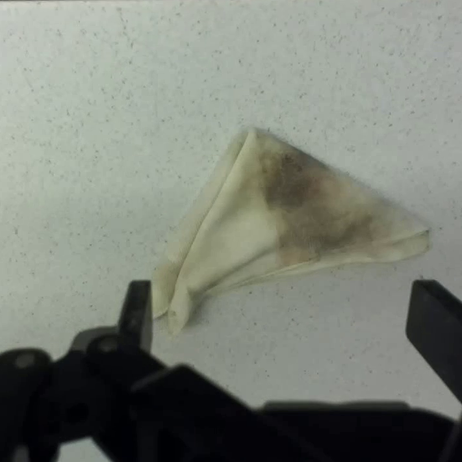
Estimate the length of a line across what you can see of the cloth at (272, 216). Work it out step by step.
Physical size ≈ 13.5 cm
Edge pixels: (245, 132), (291, 274)
Size in the image = √((291 − 245)² + (274 − 132)²) = 149 px
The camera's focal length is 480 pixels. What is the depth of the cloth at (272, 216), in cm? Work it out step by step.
Depth = focal length × physical size / size in the image = 480 × 13.5 / 149 = 43.5 cm
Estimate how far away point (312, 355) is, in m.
0.477
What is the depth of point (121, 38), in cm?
36.5
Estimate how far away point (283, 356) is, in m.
0.476
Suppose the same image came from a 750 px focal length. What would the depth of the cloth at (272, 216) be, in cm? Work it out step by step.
Depth = focal length × physical size / size in the image = 750 × 13.5 / 149 = 68.0 cm
